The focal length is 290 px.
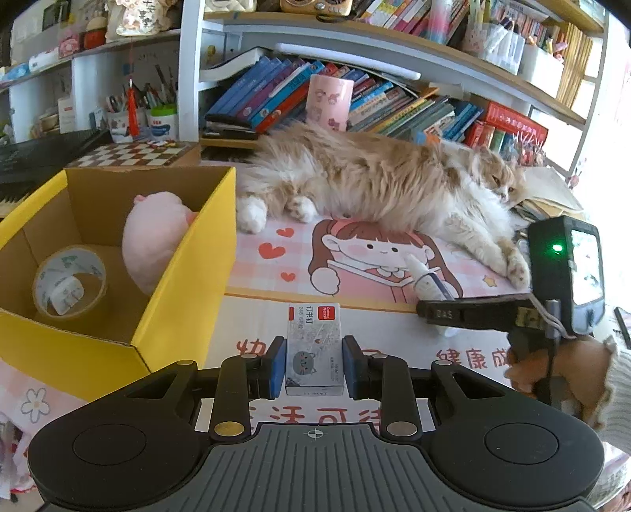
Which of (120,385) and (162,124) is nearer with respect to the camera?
(120,385)

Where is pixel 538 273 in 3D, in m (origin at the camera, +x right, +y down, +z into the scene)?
(0.139, 0.001, 0.147)

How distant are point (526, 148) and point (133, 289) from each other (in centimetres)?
81.6

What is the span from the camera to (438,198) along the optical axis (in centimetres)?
41.7

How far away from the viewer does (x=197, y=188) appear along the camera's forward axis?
0.891 feet

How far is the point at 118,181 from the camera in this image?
26.2cm

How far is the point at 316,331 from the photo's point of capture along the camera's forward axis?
0.142m

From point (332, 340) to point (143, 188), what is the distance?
0.870ft

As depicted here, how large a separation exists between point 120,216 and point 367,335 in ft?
1.028

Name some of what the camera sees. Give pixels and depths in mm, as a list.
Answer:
- tape roll (69, 282): 232 mm
- small staple box (314, 349): 135 mm
- chessboard (134, 154): 461 mm
- open yellow cardboard box (189, 276): 182 mm
- bottle (428, 280): 314 mm
- pink plush toy (156, 236): 200 mm

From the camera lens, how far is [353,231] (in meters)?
0.423

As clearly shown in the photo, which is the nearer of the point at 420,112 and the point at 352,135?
the point at 352,135

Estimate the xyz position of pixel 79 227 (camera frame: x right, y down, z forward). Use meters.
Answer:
(-0.318, -0.059, 0.296)

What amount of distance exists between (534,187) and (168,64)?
3.237 feet

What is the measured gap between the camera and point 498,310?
0.580 feet

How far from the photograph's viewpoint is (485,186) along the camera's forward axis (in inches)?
17.31

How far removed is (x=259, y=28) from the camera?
18.88 inches

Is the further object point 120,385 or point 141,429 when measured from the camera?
point 120,385
